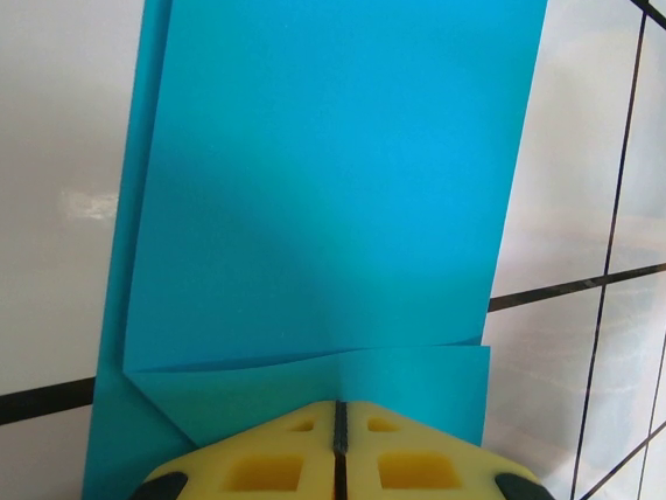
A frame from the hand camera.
Can you see whether the spot at column 218, row 414 or the spot at column 444, row 19 is farther from the camera?
[A] the spot at column 218, row 414
[B] the spot at column 444, row 19
Answer: B
which one closer to camera, the spot at column 288, row 477 or the spot at column 455, row 25?
[A] the spot at column 288, row 477
[B] the spot at column 455, row 25
Answer: A
Which is closer to where the photo was taken from, the spot at column 169, row 275 or the spot at column 570, row 71?
[A] the spot at column 570, row 71
[B] the spot at column 169, row 275
Answer: B
The spot at column 240, row 312: more than 10 centimeters from the lens or not?
[A] No
[B] Yes
Answer: A
How far is the spot at column 455, row 25 away from the spot at column 288, row 477?
[A] 19.1 centimeters
[B] 9.6 centimeters
Answer: B
Determine the distance from the spot at column 570, row 71 to the spot at column 240, row 312.
[A] 81.7 centimeters
[B] 23.1 centimeters
[C] 43.4 centimeters
[D] 12.3 centimeters
Answer: D
